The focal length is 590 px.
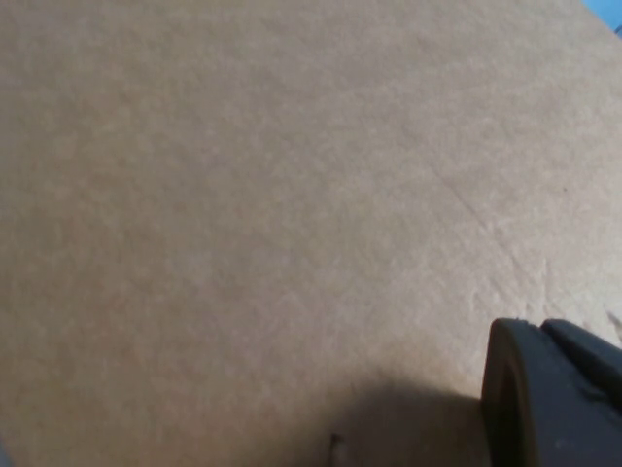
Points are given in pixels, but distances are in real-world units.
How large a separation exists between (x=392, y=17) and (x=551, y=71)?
68 mm

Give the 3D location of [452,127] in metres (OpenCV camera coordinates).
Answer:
(0.043, -0.035, 0.184)

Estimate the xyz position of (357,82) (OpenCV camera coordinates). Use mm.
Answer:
(13, -48, 180)

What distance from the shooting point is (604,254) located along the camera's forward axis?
0.588ft

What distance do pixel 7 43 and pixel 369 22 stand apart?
0.114 m

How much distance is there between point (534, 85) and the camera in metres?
0.218

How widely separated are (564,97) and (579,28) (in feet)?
0.220

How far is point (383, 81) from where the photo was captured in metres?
0.185

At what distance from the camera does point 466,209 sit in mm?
166

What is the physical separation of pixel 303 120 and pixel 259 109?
0.012 m

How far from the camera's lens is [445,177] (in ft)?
0.558

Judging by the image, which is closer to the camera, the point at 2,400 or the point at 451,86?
the point at 2,400

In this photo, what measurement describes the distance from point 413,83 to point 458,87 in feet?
0.060

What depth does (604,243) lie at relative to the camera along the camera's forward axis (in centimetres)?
18.2

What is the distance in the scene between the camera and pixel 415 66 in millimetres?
196

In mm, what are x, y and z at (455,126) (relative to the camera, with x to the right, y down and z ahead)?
(45, -35, 185)

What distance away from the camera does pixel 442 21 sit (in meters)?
0.221

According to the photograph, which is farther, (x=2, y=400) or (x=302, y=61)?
(x=302, y=61)

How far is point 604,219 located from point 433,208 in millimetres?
66

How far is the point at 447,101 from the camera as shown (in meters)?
0.191
